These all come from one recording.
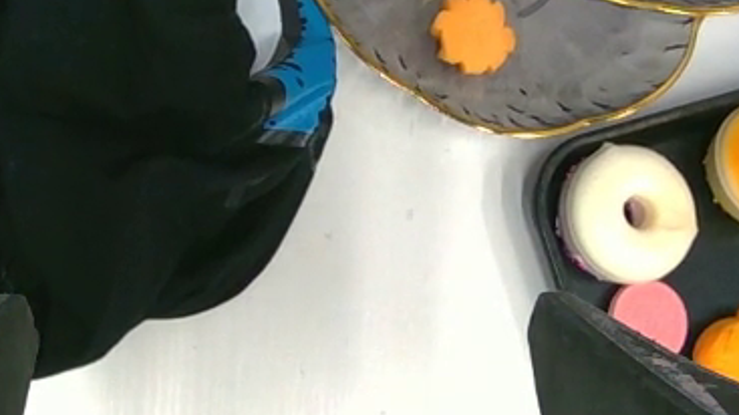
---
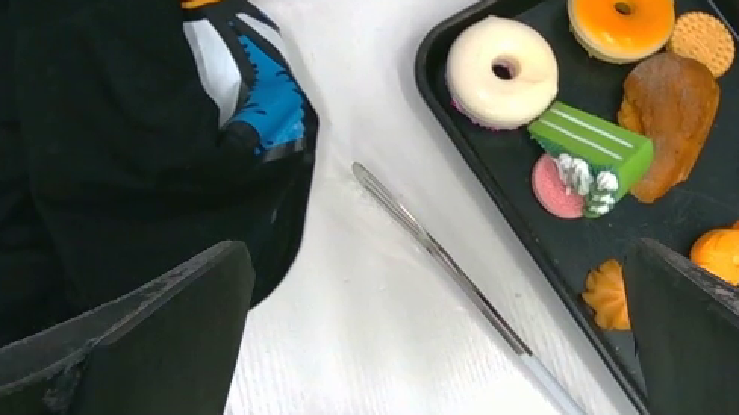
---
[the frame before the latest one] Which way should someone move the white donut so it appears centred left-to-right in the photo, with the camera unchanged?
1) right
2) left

2

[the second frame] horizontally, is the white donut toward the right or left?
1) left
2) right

2

